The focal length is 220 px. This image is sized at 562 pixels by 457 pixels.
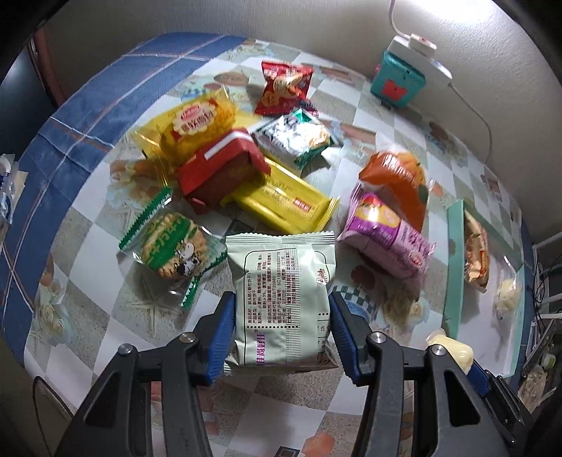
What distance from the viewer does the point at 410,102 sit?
32.1 cm

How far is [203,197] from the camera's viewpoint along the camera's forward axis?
15.3 cm

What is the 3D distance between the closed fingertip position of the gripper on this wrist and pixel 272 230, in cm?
6.8

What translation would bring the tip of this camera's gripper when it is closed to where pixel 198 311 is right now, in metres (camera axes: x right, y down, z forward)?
(-0.063, 0.019, 0.021)

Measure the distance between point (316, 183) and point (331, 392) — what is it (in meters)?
0.195

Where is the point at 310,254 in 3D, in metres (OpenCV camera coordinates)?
(0.018, 0.008, 0.123)

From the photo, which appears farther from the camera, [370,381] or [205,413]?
[205,413]

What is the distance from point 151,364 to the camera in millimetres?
63

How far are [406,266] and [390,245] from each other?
25mm

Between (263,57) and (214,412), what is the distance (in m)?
0.486

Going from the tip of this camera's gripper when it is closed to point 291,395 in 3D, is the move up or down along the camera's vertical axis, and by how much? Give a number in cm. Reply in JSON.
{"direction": "down", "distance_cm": 9.0}

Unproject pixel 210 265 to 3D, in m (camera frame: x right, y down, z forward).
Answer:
(-0.052, 0.018, 0.156)

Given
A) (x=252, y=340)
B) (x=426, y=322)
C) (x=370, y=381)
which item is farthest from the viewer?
(x=426, y=322)

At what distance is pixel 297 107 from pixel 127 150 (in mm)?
204

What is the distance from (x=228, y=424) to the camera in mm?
125

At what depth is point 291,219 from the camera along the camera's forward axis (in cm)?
17.0

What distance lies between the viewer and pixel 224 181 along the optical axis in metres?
0.155

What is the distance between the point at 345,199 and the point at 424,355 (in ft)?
0.548

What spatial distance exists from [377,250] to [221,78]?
30.4 centimetres

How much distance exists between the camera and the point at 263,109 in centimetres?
22.3

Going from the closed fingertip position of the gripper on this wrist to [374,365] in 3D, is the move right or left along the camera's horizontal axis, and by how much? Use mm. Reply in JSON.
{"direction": "right", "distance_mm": 36}

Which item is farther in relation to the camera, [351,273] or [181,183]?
[351,273]

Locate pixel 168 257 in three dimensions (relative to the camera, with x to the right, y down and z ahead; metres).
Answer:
(-0.080, 0.011, 0.142)

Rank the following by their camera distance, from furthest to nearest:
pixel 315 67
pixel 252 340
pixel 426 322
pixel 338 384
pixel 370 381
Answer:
pixel 315 67 > pixel 426 322 > pixel 338 384 > pixel 252 340 > pixel 370 381

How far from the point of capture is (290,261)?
0.118 meters

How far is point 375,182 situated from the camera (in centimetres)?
18.5

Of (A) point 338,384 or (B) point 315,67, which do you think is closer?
(A) point 338,384
